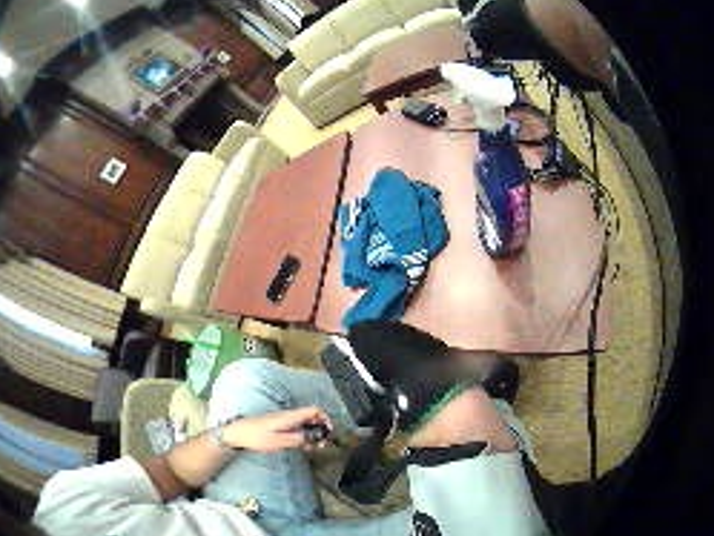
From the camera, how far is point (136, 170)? 79.3 inches
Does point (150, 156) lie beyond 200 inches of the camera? no
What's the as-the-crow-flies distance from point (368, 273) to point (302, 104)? 81.9 inches
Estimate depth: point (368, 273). 18.4 inches
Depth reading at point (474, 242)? 16.3 inches
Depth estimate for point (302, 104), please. 69.1 inches
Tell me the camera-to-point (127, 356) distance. 41.3 inches
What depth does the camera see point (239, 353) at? 31.1 inches
